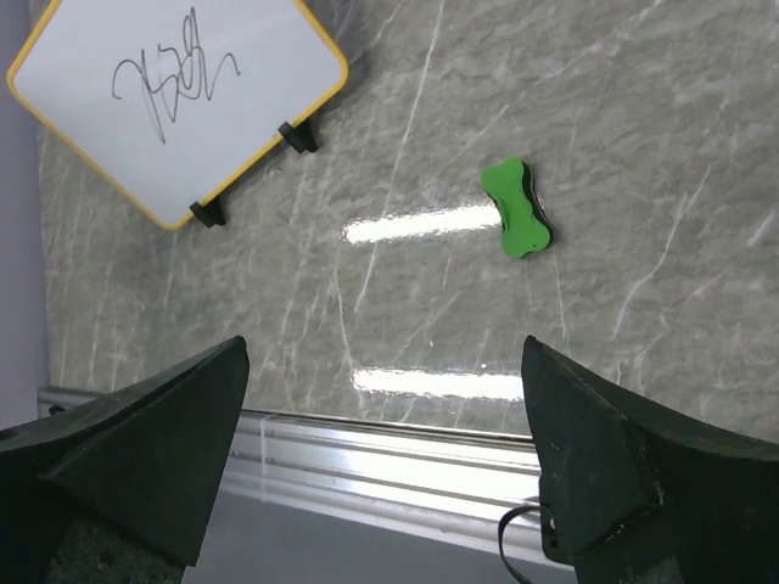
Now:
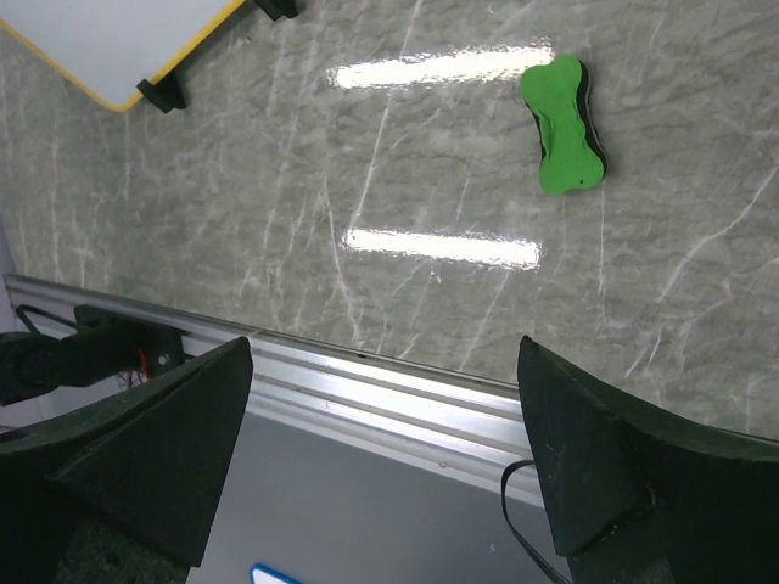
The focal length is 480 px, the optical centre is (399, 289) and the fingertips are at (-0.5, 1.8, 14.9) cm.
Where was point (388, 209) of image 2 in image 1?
[388, 288]
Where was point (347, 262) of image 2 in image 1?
[353, 338]
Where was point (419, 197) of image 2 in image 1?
[412, 276]
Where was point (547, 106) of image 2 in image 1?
[502, 193]
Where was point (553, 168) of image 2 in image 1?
[511, 237]
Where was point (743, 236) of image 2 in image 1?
[665, 277]
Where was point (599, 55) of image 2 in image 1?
[536, 158]
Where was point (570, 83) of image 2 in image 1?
[516, 175]
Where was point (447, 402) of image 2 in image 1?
[445, 461]
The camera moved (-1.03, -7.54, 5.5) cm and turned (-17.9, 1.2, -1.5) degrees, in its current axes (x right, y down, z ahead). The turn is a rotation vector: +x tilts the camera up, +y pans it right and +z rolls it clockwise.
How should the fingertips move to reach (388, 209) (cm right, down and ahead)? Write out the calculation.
In image 1: (388, 288)
Lens distortion: small
Corrected for the turn = (388, 288) rotated by (17.9, -1.2, 1.5) degrees = (379, 132)
Parallax in y = 132 − 209 = -77 px
Pixels from centre = 132 − 289 = -157 px
Depth = (focal length × move down − pixels from centre × move ahead) ÷ parallax = (480 × (-7.54) − (-157) × 5.5) ÷ (-77) = (-3619.2 − (-863.5)) ÷ (-77) = -2755.7 ÷ (-77) = 35.8 cm
Right of the camera = (x − centre x) × depth ÷ focal length = (388 − 399) × 35.8 ÷ 480 = -0.8 cm
Down from the camera = (y − centre y) × depth ÷ focal length = (209 − 289) × 35.8 ÷ 480 = -6.0 cm
From the fingertips = (right, down, depth) − fingertips = (-0.8, -6.0, 35.8) − (-0.5, 1.8, 14.9) = (-0.3, -7.8, 20.9) cm
Is that point where the fingertips would close? no
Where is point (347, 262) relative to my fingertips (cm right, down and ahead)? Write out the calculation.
In image 1: (353, 338)
Lens distortion: small
Corrected for the turn = (353, 338) rotated by (17.9, -1.2, 1.5) degrees = (343, 185)
Parallax in y = 185 − 262 = -77 px
Pixels from centre = 185 − 289 = -104 px
Depth = (focal length × move down − pixels from centre × move ahead) ÷ parallax = (480 × (-7.54) − (-104) × 5.5) ÷ (-77) = (-3619.2 − (-572)) ÷ (-77) = -3047.2 ÷ (-77) = 39.6 cm
Right of the camera = (x − centre x) × depth ÷ focal length = (347 − 399) × 39.6 ÷ 480 = -4.3 cm
Down from the camera = (y − centre y) × depth ÷ focal length = (262 − 289) × 39.6 ÷ 480 = -2.2 cm
From the fingertips = (right, down, depth) − fingertips = (-4.3, -2.2, 39.6) − (-0.5, 1.8, 14.9) = (-3.8, -4.0, 24.7) cm
Is that point where the fingertips would close? no
